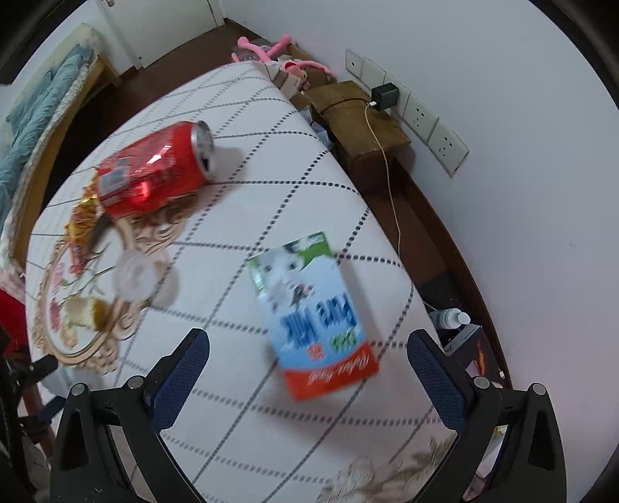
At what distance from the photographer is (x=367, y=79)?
0.475 m

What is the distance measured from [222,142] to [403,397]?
27.0 cm

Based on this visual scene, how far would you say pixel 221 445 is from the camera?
5.37 inches

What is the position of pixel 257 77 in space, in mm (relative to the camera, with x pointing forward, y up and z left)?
(234, 238, 65)

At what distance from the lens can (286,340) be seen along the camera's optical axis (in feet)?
0.405

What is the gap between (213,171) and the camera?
0.182 metres

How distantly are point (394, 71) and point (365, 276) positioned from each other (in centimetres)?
51.5

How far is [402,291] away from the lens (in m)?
0.156

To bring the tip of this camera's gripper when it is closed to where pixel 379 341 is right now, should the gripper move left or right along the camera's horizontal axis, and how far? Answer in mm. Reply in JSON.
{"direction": "right", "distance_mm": 47}

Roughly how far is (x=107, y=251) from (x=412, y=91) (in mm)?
595

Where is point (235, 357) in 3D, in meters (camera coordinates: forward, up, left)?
(0.154, -0.067, 0.051)

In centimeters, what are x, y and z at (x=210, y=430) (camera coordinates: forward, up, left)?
(14.0, -13.0, 7.5)

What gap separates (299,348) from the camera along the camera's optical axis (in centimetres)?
12.2

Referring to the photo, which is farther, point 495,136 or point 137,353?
point 495,136

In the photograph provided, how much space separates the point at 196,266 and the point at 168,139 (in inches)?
4.09

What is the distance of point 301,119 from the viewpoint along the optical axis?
206mm

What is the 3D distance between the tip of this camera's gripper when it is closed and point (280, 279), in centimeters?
3.2

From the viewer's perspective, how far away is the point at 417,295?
158 millimetres

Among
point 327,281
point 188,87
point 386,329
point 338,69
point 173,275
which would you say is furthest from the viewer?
point 338,69

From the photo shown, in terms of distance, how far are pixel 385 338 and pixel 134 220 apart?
0.818 feet

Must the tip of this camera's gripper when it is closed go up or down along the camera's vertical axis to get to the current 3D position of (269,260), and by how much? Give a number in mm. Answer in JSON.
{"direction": "up", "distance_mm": 38}

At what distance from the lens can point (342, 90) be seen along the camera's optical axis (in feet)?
1.694

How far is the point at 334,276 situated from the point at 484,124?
0.407m

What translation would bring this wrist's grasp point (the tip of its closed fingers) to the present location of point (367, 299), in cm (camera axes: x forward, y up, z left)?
(2.7, 1.2, -3.9)

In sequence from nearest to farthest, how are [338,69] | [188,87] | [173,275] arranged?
[173,275] → [188,87] → [338,69]

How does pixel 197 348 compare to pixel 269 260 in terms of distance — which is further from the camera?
pixel 269 260
